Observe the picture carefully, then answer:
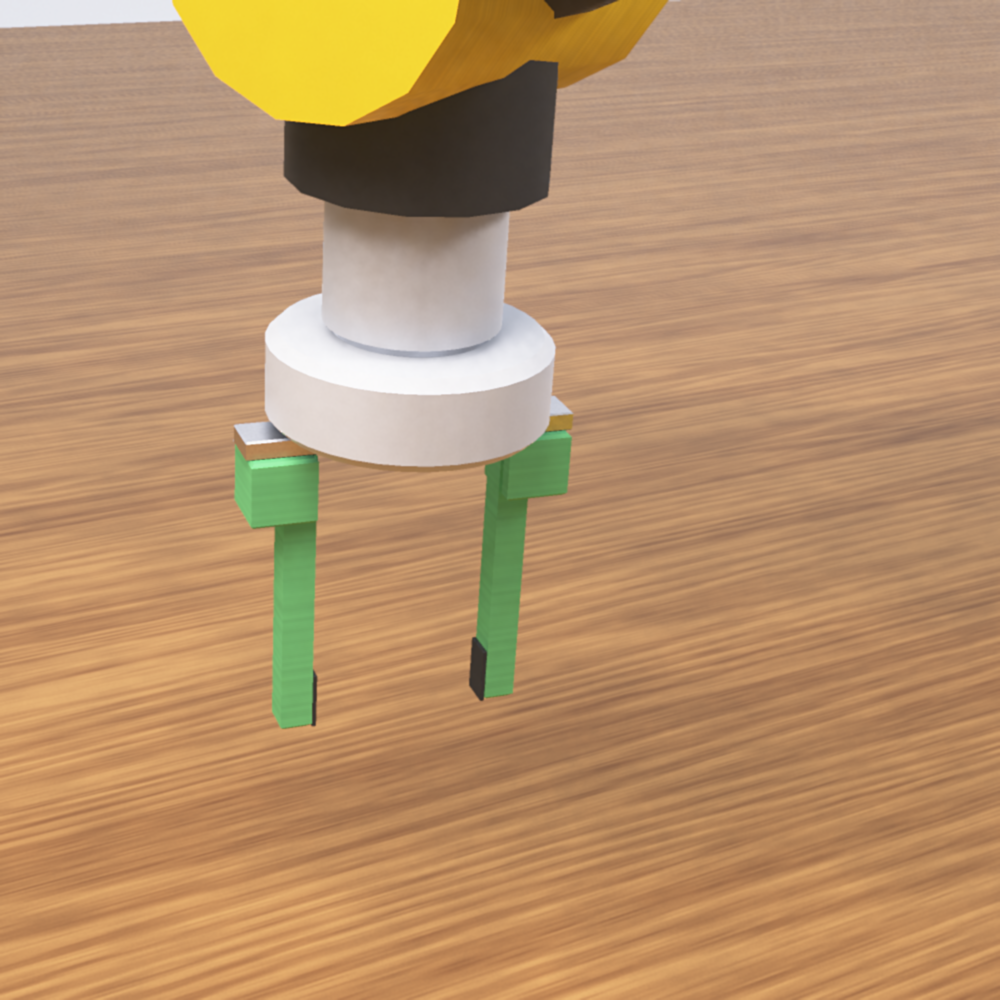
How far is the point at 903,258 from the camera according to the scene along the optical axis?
5.631ft

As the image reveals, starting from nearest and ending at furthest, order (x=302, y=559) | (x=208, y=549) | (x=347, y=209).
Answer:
(x=347, y=209)
(x=302, y=559)
(x=208, y=549)

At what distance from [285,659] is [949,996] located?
23.5 cm

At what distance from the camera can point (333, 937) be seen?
0.62 metres

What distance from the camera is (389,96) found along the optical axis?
1.461ft

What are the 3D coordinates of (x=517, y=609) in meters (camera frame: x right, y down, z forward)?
(0.006, 0.035, 0.586)

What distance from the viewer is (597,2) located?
46.2 centimetres

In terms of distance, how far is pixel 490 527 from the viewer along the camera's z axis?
574 millimetres

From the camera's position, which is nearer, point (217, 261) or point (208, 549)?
point (208, 549)

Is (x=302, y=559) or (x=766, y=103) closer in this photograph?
(x=302, y=559)

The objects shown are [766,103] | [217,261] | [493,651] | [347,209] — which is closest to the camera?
[347,209]

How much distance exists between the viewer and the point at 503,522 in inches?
22.43

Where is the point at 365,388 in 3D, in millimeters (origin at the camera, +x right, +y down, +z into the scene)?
(-36, -30, 500)

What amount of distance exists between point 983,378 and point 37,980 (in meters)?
0.90

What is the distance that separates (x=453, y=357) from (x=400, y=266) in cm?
3.2

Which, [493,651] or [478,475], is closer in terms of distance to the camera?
[493,651]

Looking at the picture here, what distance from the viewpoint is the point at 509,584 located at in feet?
1.90

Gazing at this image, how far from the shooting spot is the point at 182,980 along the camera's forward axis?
0.59 meters

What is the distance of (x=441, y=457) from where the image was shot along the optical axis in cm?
50.9

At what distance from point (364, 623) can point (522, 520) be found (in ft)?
1.04

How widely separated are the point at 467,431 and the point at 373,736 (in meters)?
0.28

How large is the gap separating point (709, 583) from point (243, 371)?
509 mm

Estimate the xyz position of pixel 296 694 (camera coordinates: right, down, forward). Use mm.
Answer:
(-62, 60, 568)
